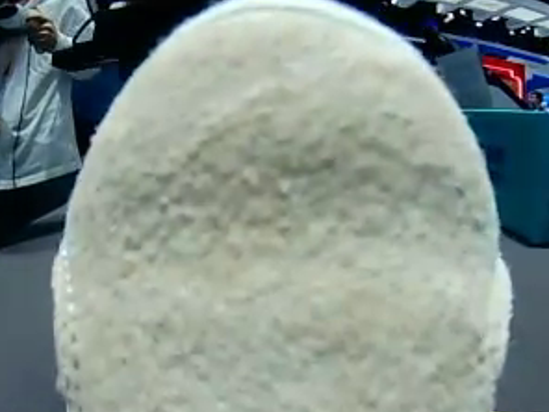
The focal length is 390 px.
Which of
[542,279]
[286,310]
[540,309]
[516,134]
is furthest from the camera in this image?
[516,134]

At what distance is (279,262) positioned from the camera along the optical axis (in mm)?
50

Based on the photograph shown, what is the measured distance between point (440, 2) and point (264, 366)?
645.6cm

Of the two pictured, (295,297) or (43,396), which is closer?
(295,297)

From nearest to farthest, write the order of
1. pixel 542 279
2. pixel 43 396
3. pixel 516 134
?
pixel 43 396, pixel 542 279, pixel 516 134

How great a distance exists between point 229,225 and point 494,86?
10.390 ft

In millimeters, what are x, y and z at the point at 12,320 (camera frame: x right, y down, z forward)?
(-182, 72, 219)

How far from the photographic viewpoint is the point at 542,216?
0.339m

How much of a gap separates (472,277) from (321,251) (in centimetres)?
2.3

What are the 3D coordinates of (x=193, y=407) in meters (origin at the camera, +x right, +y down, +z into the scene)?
(-0.011, 0.026, 0.046)

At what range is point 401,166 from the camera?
0.051 metres

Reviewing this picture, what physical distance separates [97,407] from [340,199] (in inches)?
1.82

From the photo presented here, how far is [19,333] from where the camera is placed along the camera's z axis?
20.3cm

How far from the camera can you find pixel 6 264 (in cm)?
32.6

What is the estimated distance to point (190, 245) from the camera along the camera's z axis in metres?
0.051

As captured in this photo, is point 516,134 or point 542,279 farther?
point 516,134

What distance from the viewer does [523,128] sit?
35.6 centimetres

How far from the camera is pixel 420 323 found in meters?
0.048

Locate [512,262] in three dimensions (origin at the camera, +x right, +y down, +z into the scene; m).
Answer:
(0.214, 0.045, 0.306)

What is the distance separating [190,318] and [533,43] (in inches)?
281.73

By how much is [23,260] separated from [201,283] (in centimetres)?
37.9

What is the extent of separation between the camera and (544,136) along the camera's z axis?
0.325 m
